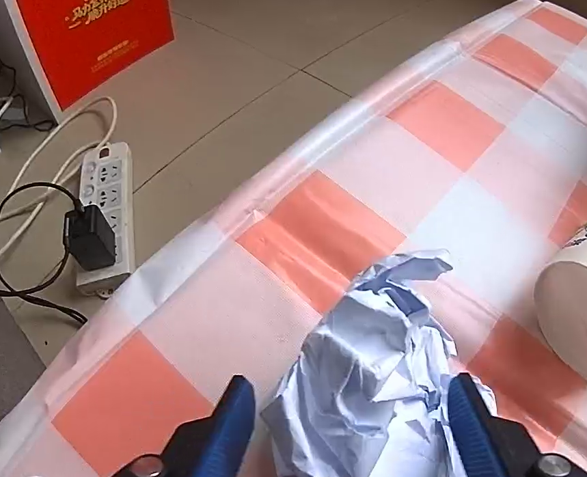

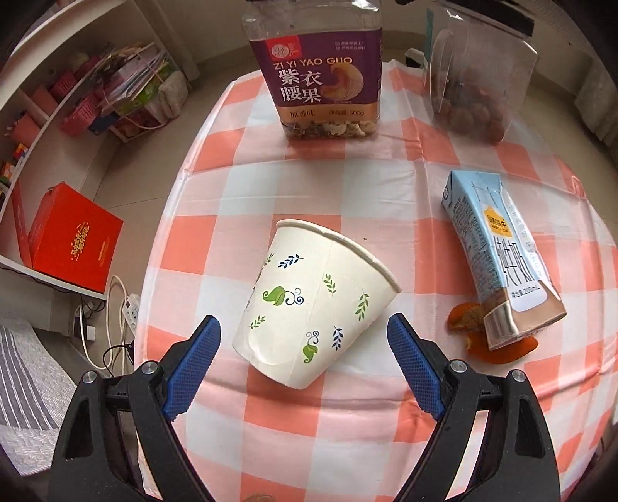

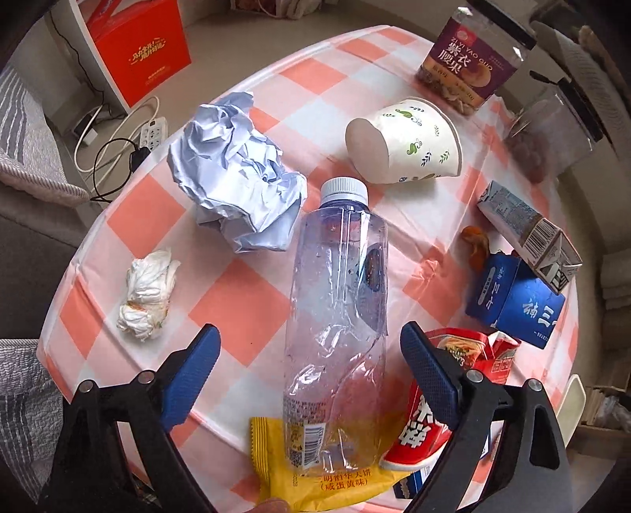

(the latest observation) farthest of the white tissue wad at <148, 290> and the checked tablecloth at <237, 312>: The checked tablecloth.
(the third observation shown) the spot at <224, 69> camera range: 21 in.
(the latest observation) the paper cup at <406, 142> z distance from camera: 6 in.
